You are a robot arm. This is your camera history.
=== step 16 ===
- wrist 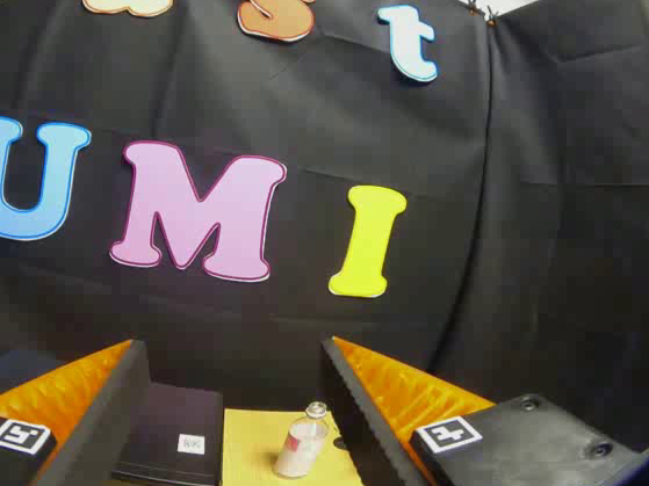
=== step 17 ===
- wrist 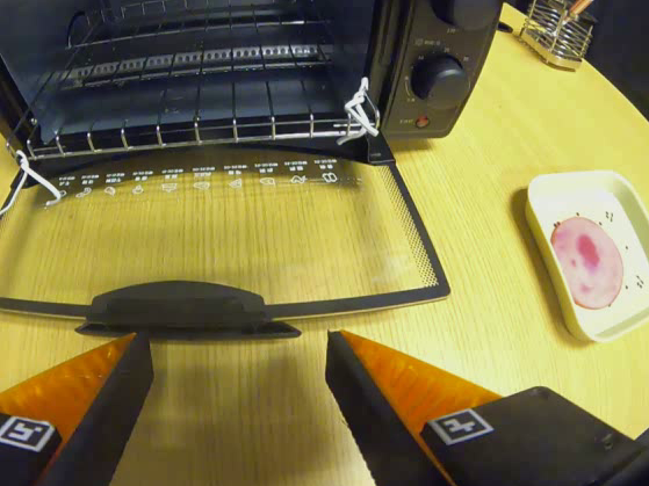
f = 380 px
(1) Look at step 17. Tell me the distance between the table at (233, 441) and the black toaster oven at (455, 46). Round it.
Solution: 0.29 m
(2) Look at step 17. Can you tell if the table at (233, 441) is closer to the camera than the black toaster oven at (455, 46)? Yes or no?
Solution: Yes
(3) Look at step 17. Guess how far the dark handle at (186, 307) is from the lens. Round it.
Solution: 0.17 m
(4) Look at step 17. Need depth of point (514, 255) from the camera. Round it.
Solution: 0.26 m
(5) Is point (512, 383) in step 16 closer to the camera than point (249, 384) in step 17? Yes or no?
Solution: No
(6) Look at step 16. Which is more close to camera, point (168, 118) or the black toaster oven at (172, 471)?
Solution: The black toaster oven at (172, 471)
